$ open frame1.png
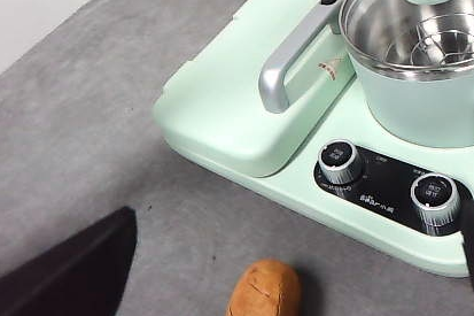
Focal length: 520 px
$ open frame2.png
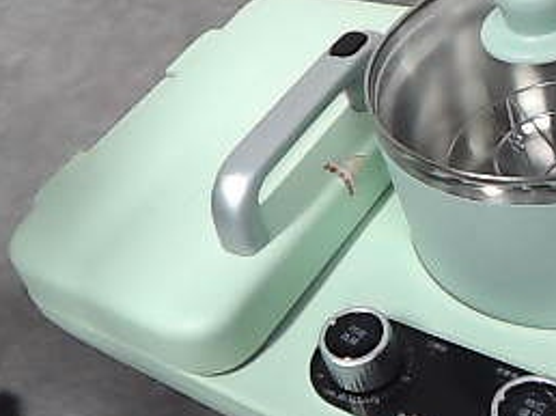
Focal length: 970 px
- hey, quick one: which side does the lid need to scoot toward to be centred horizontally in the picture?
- left
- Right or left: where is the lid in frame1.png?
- right
